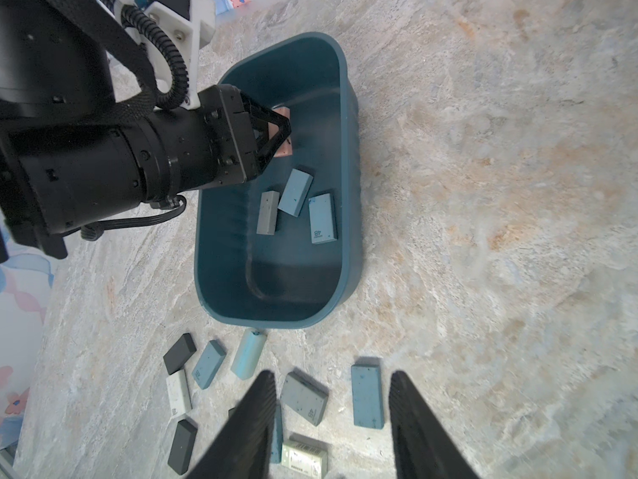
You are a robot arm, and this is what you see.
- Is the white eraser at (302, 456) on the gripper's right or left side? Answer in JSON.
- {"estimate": "left"}
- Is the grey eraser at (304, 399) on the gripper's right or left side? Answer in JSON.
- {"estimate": "left"}
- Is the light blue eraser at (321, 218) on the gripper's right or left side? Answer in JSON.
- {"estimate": "left"}
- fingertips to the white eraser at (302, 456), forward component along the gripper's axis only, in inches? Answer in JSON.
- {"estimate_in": 3.1}
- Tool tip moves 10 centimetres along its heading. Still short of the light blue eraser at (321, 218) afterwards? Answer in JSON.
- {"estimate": true}
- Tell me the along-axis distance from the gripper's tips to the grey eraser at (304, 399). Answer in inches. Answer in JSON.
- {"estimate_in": 4.2}
